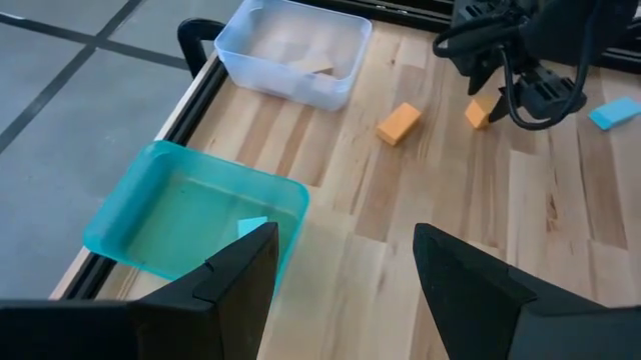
camera to the spot at pixel [54, 242] distance pls
Measure in feet.
=> 3.9 feet
how far apart the spot at pixel [17, 127] and the green bin near [151, 225]
Measure in feet.
=> 5.3 feet
How far is the spot at pixel [17, 127] from where the picture was taken (feet)?
=> 4.7 feet
what is distance of the green bin near [151, 225] to the camera
Measure in feet.
=> 1.2 feet
Please identify which of the spot at pixel [111, 157] and the spot at pixel [317, 278] is nearest the camera.
=> the spot at pixel [317, 278]
